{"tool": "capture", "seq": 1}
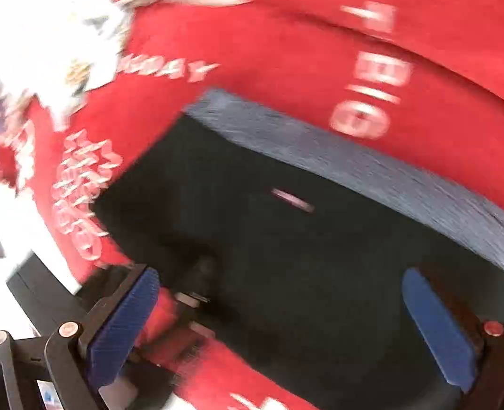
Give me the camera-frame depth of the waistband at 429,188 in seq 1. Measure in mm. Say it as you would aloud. One hundred eighty-five millimetres
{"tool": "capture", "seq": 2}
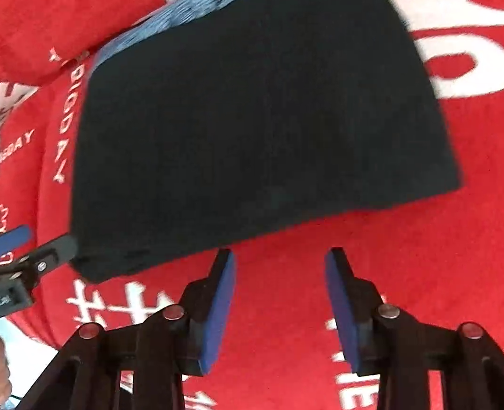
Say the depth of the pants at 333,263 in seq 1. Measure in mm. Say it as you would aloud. Two hundred eight millimetres
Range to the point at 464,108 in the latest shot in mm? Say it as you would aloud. One hundred eighty-one millimetres
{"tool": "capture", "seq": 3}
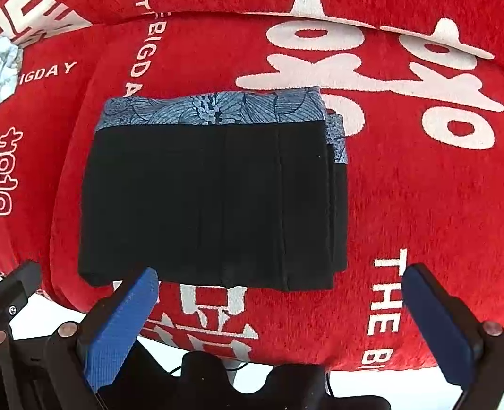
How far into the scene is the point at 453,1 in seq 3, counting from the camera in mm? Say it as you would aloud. Two hundred thirty-eight millimetres
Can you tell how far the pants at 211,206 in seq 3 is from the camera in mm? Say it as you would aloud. Two hundred seventy-five millimetres
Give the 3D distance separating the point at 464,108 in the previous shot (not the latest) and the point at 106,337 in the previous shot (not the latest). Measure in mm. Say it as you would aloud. Two hundred seventy-one millimetres
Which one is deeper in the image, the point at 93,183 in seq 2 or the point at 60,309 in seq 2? The point at 60,309 in seq 2
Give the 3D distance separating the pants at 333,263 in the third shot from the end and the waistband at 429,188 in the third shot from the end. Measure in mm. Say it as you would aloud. Ninety-one millimetres
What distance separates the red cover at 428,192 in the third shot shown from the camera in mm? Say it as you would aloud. Three hundred two millimetres
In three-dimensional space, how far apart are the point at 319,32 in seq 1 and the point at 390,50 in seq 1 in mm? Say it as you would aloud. Eighty-one millimetres
